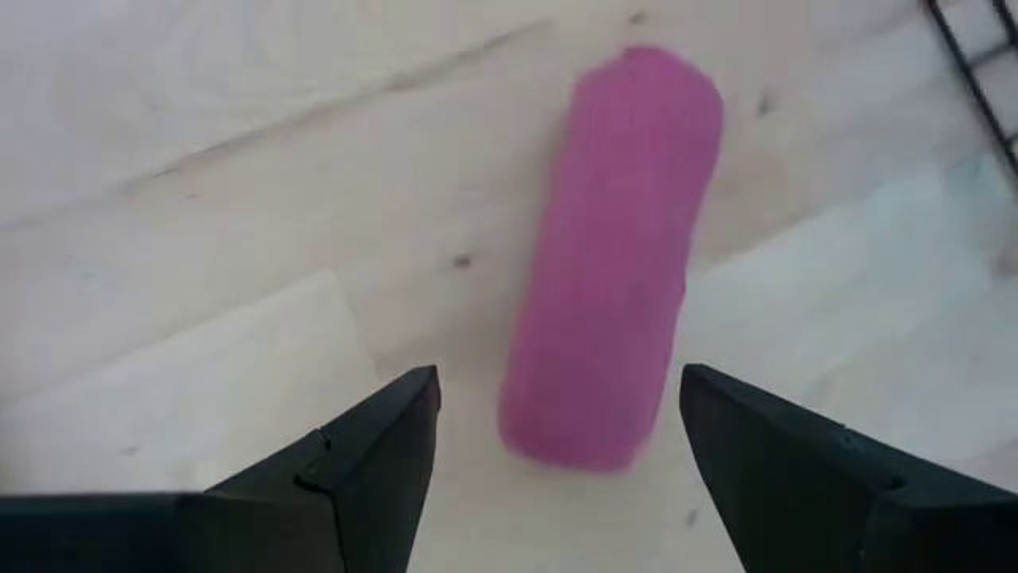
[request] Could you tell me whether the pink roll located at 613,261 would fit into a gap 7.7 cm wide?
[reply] Yes.
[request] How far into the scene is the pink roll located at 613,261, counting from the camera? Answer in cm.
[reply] 14.5
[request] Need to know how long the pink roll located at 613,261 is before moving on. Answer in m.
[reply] 0.129
